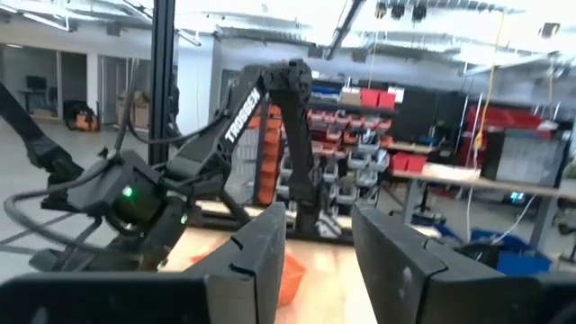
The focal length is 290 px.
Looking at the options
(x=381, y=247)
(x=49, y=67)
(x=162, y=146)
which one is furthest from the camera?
(x=49, y=67)

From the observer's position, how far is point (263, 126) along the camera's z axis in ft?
8.55

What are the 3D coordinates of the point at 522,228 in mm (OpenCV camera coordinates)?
(2354, 651, 2926)

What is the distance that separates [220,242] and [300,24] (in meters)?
4.51

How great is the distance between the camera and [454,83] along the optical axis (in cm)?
423.1

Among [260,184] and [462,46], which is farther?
[462,46]

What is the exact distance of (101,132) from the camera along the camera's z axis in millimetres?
4808

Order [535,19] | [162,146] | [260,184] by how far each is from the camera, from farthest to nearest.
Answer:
[535,19] → [260,184] → [162,146]

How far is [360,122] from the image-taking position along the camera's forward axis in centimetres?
220.0

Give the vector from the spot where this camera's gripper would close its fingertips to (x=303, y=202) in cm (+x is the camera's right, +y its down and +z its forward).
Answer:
(2.2, 7.0, 56.7)

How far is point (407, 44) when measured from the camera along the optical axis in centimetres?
418.4

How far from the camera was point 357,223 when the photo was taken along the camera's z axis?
98mm

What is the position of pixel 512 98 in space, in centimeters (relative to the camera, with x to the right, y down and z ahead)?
(330.5, -96.9, 429.1)

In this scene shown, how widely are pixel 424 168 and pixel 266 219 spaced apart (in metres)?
2.55

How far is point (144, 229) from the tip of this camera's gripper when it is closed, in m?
0.28

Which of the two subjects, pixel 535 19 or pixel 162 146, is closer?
pixel 162 146

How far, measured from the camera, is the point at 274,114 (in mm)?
2579

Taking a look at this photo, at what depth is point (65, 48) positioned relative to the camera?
4.50 meters

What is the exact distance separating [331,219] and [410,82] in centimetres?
419.8

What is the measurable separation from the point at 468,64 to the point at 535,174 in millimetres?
2649

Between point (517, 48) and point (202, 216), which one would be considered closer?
point (202, 216)

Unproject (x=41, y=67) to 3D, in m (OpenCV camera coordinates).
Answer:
(-3.841, -1.485, 4.477)

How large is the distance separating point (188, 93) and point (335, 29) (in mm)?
2523

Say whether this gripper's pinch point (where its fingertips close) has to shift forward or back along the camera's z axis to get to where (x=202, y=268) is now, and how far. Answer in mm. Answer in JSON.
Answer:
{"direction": "back", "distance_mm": 50}

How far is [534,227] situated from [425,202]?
953 millimetres

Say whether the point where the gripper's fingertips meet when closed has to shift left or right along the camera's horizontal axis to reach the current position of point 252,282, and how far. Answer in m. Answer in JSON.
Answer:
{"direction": "left", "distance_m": 0.018}

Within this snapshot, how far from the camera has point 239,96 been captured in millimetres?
436
